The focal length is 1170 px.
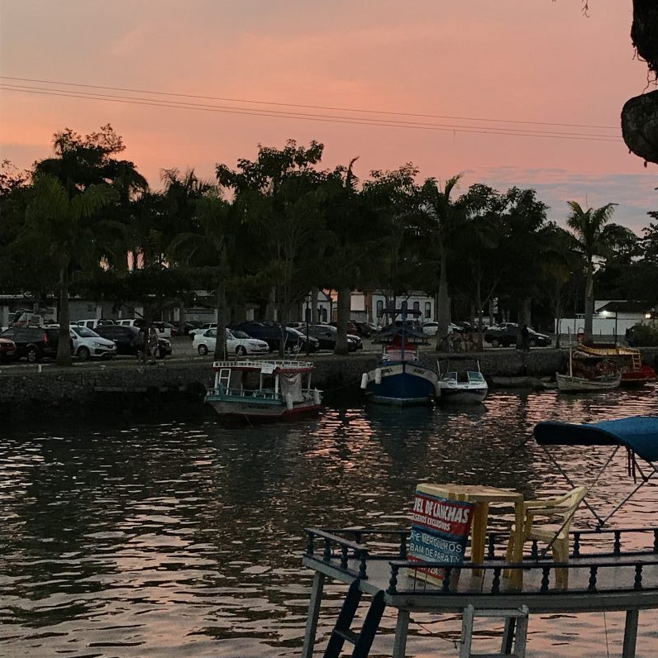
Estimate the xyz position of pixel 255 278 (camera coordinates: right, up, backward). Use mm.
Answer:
(-4064, 2793, -64188)

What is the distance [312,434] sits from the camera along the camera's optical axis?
48469 mm

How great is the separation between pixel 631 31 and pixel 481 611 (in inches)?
207

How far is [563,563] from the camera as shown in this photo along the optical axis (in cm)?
1103

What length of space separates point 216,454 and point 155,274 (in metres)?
25.4

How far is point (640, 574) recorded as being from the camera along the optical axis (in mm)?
11336

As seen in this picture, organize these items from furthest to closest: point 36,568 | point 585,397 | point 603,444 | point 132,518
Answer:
point 585,397 → point 132,518 → point 36,568 → point 603,444

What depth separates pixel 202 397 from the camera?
58.4 meters

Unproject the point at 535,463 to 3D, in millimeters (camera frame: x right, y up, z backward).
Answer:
(7099, -4624, -40219)

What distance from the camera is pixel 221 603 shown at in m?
21.0

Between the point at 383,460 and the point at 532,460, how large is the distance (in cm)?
523

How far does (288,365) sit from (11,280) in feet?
84.9

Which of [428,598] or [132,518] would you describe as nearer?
[428,598]

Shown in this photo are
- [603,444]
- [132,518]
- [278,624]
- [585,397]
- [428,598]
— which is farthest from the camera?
[585,397]

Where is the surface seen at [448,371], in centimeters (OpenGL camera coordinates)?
(753, -268, -7369)

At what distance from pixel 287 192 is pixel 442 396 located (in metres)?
14.9

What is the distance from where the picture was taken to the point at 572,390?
70562 mm

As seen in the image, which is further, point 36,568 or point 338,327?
point 338,327

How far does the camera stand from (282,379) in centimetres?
5391

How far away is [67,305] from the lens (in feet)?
187

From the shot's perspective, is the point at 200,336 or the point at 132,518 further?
the point at 200,336

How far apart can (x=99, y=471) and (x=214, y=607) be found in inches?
677

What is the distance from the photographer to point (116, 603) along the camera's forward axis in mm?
21047
